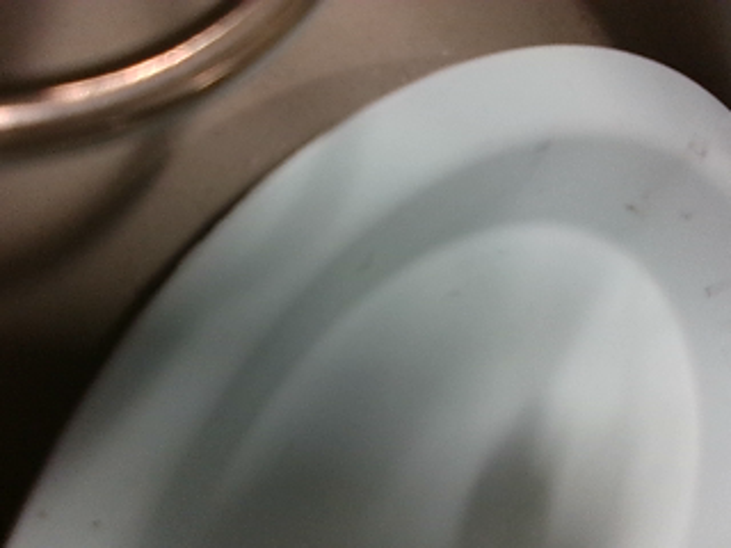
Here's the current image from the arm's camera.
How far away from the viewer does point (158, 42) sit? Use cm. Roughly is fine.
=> 7 cm
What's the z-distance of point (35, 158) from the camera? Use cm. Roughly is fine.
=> 7 cm
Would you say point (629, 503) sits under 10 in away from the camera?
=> yes
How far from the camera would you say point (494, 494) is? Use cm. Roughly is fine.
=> 11 cm
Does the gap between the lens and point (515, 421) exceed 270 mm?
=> no
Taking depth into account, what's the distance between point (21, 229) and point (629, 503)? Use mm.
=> 115 mm
